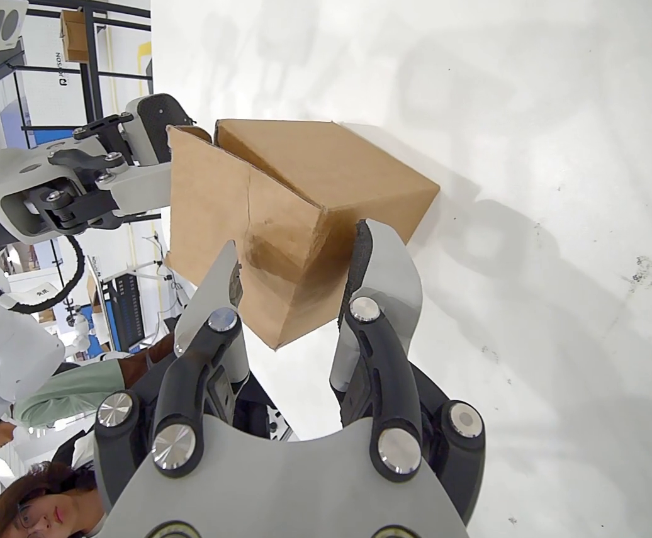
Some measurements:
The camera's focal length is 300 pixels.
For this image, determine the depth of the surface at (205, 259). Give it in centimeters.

15 centimeters.

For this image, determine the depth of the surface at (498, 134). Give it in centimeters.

12 centimeters.

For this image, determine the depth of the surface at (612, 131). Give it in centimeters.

10 centimeters.

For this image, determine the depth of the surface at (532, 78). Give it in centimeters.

11 centimeters.

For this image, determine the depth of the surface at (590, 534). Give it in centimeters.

13 centimeters.

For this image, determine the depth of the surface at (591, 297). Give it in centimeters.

11 centimeters.

